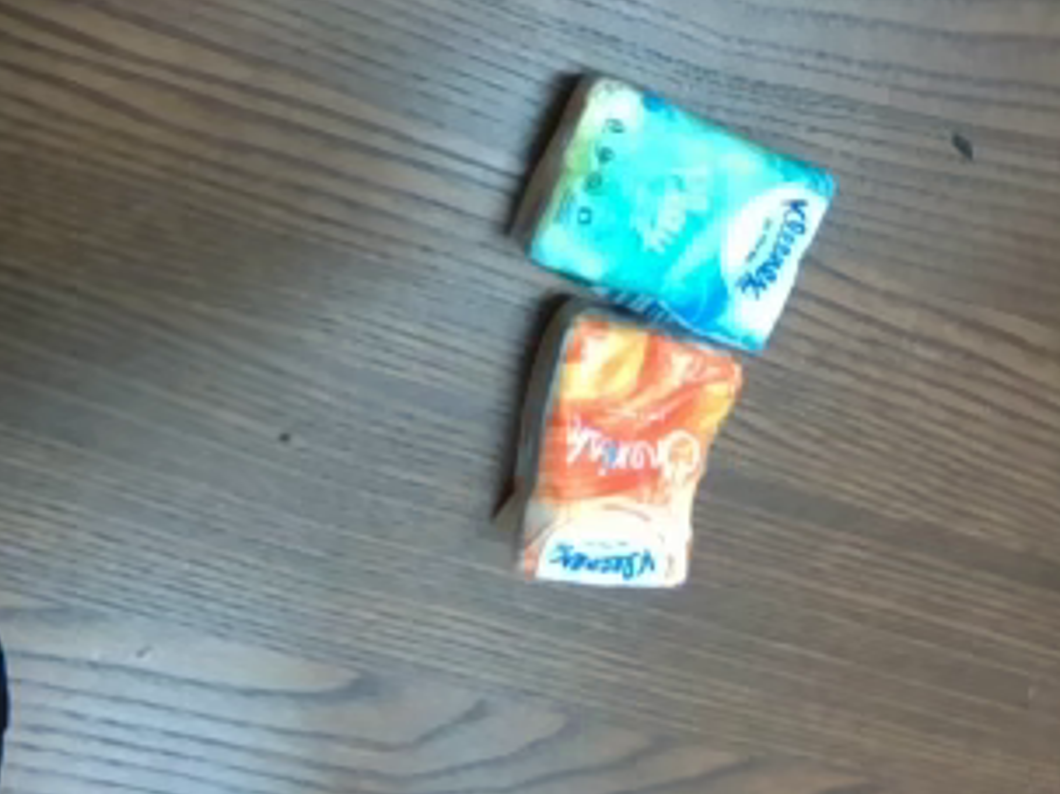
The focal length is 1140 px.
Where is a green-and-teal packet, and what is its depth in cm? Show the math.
Location: (669, 215)
Opposite edges: (542, 159), (795, 270)
Span in pixels = √((795 − 542)² + (270 − 159)²) = 276 px
True span ≈ 7.5 cm
Depth = focal length × true span ÷ span in pixels = 1140 × 7.5 ÷ 276 = 31.0 cm
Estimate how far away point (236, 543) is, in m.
0.326
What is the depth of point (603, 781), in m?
0.364
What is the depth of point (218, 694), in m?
0.334
